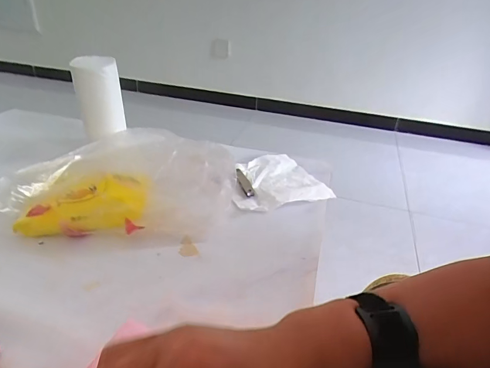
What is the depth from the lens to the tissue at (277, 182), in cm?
54.0
